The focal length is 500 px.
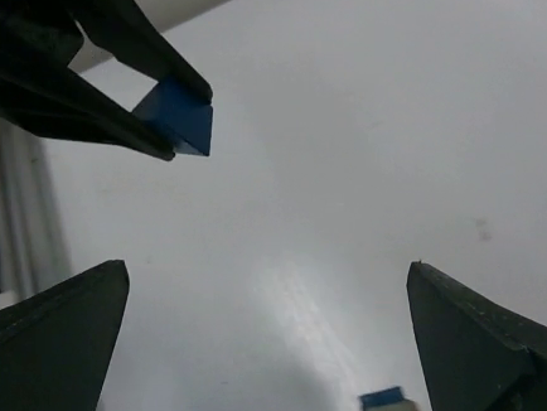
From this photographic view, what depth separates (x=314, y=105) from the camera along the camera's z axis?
60.9cm

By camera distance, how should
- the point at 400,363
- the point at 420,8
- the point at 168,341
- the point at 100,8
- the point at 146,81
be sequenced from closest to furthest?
the point at 100,8 → the point at 400,363 → the point at 168,341 → the point at 420,8 → the point at 146,81

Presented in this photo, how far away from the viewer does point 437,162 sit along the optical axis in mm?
515

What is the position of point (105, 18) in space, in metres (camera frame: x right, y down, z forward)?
(-0.075, -0.084, 0.222)

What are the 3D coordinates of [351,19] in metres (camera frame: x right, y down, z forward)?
(0.109, -0.261, 0.692)

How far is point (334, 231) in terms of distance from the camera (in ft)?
1.63

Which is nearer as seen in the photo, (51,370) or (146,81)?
(51,370)

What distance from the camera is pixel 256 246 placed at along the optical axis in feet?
1.67

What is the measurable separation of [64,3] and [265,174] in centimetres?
34.7

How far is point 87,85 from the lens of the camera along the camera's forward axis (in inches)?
8.48

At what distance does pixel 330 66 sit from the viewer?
0.64 meters

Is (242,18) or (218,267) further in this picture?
(242,18)

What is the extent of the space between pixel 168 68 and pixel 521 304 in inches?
13.61

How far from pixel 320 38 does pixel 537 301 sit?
444 millimetres

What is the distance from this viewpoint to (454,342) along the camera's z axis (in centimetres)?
10.8

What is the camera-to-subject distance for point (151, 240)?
0.55m

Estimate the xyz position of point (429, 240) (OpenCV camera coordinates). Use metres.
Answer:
(0.148, 0.033, 0.466)

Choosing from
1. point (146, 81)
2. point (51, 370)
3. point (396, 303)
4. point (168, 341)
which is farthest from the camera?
point (146, 81)

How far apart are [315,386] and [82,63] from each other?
0.64 m

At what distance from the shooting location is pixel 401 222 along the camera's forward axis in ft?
1.59

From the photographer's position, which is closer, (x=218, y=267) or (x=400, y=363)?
(x=400, y=363)

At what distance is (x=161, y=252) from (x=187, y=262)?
35 millimetres

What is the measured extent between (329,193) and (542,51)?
31.1 cm
